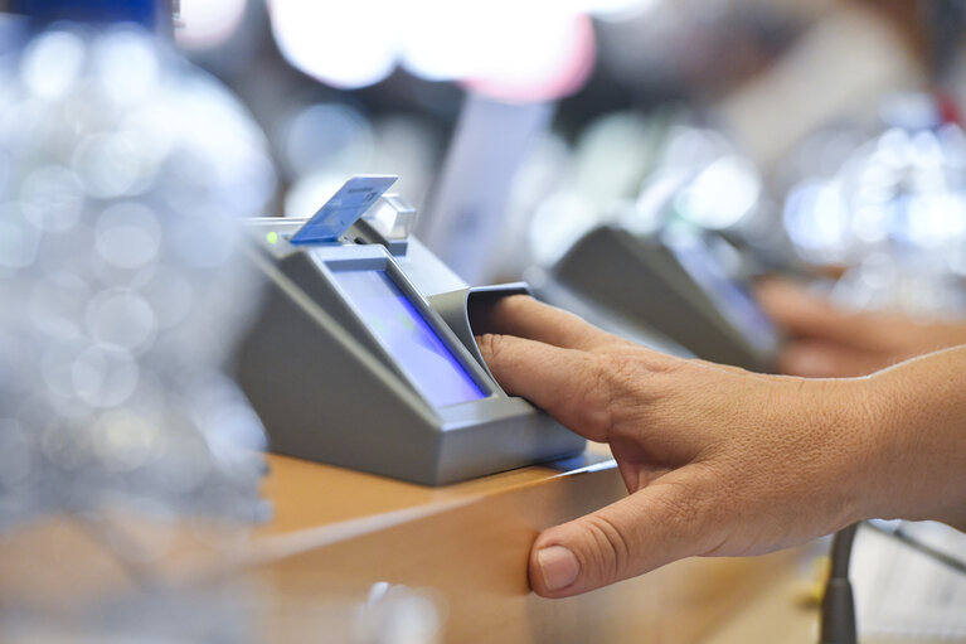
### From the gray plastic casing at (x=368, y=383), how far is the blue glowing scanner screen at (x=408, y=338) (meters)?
0.040m

